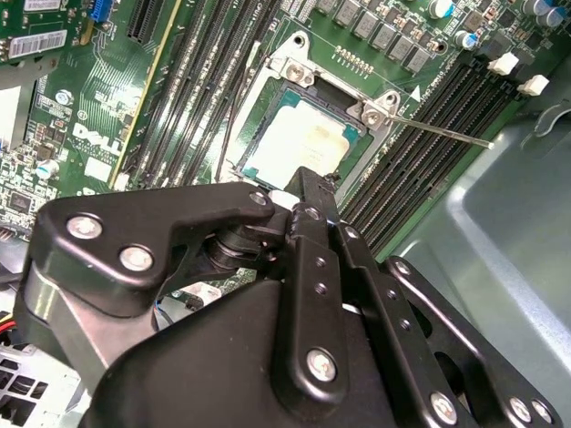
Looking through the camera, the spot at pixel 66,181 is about 21 centimetres away.
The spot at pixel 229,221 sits 10 centimetres from the camera.
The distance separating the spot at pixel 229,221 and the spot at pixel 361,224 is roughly 14 centimetres.
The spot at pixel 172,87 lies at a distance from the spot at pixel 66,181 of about 9 centimetres.
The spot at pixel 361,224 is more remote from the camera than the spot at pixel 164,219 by 14 centimetres.
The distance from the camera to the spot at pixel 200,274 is 11 centimetres.
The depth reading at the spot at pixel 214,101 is 19 centimetres.
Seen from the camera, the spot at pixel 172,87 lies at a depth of 18 centimetres.
